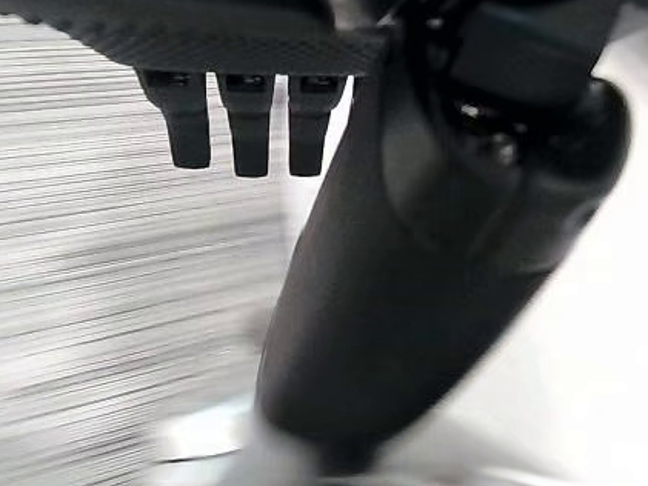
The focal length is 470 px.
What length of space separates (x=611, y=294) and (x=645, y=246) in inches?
0.87

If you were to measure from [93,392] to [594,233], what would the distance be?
1.632 feet

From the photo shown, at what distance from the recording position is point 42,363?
48.0 cm

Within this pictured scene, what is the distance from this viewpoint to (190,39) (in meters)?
0.061

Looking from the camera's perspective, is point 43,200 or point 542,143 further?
point 43,200

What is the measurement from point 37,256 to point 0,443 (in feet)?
0.633

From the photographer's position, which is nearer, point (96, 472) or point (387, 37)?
point (387, 37)

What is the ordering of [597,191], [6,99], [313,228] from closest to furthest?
[597,191] → [313,228] → [6,99]

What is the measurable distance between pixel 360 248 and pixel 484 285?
0.056 feet

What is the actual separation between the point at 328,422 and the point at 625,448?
0.488ft

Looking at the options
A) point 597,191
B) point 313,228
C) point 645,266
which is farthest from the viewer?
point 645,266

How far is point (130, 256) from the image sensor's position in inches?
20.54

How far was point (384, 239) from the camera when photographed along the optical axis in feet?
0.210

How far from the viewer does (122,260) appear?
518mm

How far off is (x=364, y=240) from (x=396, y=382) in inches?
1.14

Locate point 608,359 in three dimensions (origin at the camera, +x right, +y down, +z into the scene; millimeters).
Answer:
(108, 44, 189)

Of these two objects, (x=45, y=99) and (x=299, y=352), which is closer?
(x=299, y=352)

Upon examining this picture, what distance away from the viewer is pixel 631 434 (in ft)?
0.609

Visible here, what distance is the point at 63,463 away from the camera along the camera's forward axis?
1.571 feet

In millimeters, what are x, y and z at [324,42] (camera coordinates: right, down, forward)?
(0, -26, 60)

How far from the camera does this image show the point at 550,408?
0.625 feet

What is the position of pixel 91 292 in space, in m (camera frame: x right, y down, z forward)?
(-0.260, 0.056, 0.504)

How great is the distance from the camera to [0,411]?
46.2 cm
